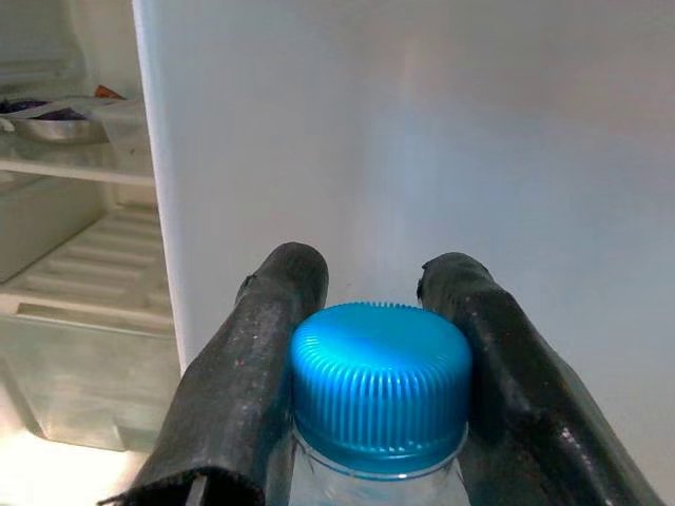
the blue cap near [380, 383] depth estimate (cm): 6
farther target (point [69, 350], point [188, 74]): point [69, 350]
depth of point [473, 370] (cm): 7
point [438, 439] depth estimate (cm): 6
